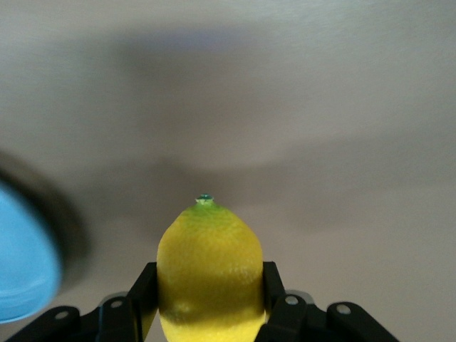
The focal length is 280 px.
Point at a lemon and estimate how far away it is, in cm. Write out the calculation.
Location: (209, 254)
Opposite edges: (157, 271), (262, 266)
Span in pixels = sqrt((262 - 157)**2 + (271 - 266)**2) = 105 px
Real span ~ 5.7 cm
Depth = focal length * real span / span in pixels = 280 * 5.7 / 105 = 15.2 cm
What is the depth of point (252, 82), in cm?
20.6
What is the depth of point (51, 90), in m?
0.213
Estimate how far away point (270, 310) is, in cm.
12.3
